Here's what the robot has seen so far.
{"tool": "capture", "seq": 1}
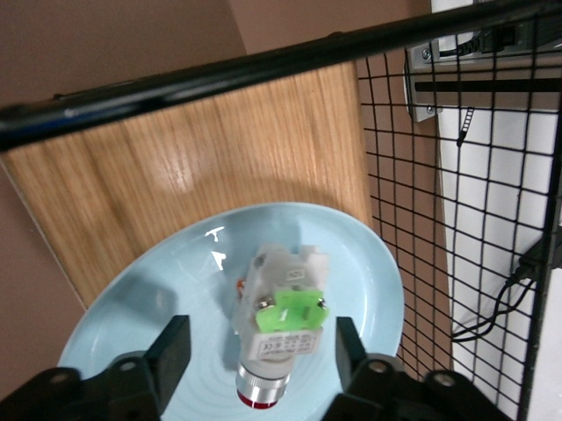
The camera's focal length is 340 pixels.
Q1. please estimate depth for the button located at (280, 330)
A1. ~146 mm.

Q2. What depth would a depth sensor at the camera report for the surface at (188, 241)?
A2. ~148 mm.

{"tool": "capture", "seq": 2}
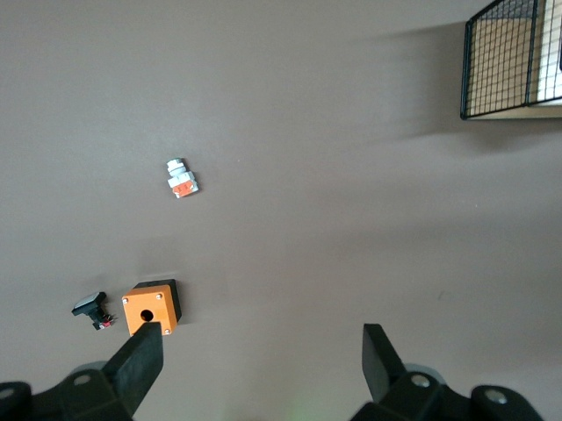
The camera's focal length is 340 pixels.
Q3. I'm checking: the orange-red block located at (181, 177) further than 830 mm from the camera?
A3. No.

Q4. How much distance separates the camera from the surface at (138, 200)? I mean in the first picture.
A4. ~139 mm.

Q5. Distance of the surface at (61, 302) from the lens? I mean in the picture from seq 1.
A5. ~293 mm.

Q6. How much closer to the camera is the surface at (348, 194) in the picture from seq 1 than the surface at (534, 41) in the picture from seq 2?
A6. 232 mm.

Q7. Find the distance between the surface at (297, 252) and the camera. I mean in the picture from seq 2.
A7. ~617 mm.

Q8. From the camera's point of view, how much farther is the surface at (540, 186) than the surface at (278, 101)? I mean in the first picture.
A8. ~414 mm.

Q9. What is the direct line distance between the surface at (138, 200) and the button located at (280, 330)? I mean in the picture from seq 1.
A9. ~81 mm.

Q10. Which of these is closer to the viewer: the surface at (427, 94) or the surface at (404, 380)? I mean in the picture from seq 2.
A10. The surface at (404, 380).

